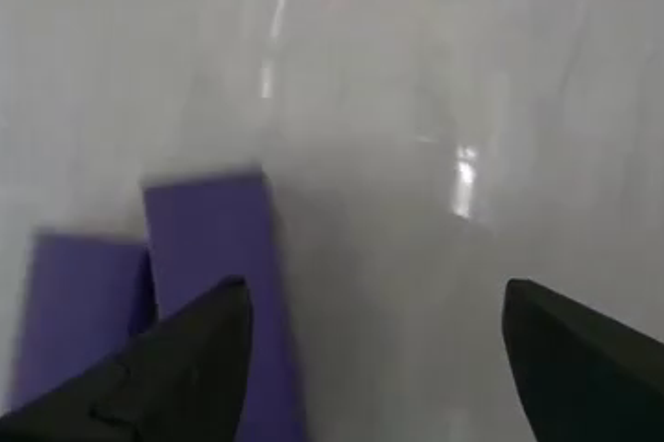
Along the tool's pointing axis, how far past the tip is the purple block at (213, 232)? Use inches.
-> 0.6 in.
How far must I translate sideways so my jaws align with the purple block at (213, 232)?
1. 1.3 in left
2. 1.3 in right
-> 1
